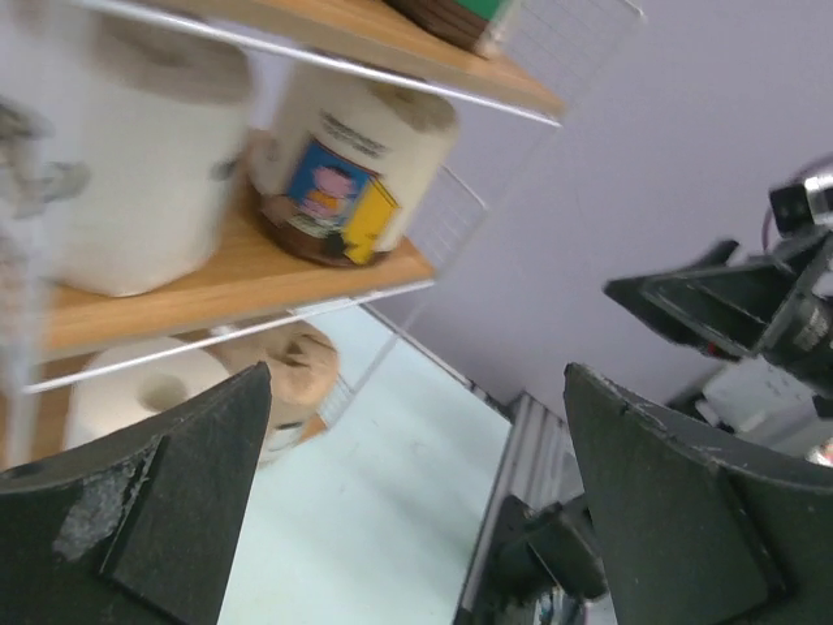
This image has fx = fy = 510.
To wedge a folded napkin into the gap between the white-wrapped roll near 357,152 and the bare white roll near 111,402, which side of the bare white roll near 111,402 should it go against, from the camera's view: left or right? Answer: right
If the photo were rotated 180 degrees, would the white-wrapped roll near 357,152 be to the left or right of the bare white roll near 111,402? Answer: left
